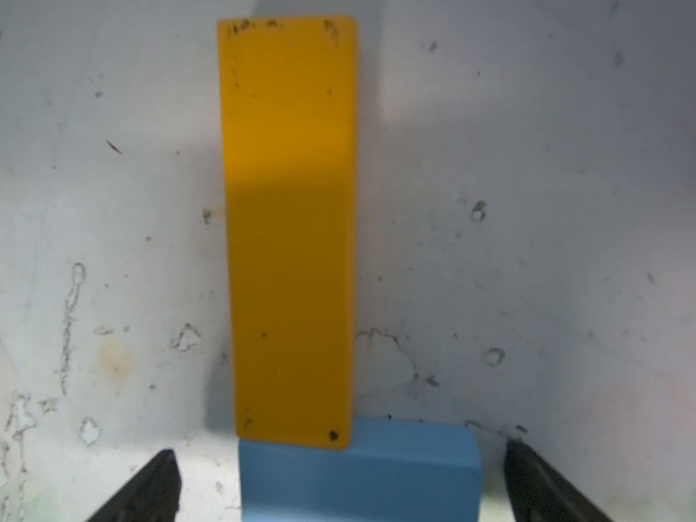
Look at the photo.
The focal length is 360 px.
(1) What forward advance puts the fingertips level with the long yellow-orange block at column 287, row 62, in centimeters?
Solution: 1.7 centimeters
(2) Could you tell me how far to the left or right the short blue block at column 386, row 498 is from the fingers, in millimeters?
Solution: right: 13 millimeters
